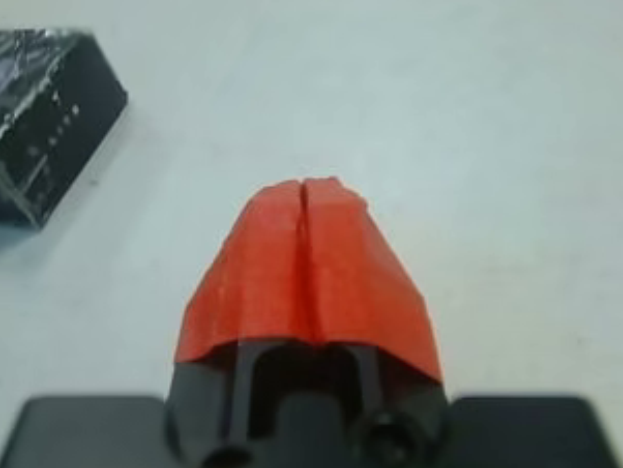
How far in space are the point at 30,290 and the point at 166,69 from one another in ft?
0.29

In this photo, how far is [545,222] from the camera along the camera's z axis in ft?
0.42

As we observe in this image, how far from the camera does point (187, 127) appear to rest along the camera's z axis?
17.9cm

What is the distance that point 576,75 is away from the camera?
6.18 inches

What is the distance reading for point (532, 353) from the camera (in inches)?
4.36

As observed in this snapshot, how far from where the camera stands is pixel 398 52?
0.18 m

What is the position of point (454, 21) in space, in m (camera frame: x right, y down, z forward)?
(0.042, -0.062, 0.183)

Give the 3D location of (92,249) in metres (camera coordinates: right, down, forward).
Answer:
(-0.055, 0.004, 0.155)

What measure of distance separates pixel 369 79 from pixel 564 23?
0.05m

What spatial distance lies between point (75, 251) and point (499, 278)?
0.10 m

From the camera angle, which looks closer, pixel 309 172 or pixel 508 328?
pixel 508 328

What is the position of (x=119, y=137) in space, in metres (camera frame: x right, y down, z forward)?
(-0.057, -0.029, 0.183)

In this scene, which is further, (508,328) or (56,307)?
(56,307)

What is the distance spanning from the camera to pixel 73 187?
0.17 m

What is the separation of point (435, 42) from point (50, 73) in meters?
0.11

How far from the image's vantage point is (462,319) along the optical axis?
11.8 centimetres

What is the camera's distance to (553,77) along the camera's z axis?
15.8 cm

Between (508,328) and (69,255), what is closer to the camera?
(508,328)

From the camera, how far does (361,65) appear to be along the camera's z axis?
180 millimetres

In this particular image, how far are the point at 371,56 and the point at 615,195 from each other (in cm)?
8.1

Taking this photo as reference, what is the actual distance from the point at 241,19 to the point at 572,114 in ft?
0.38
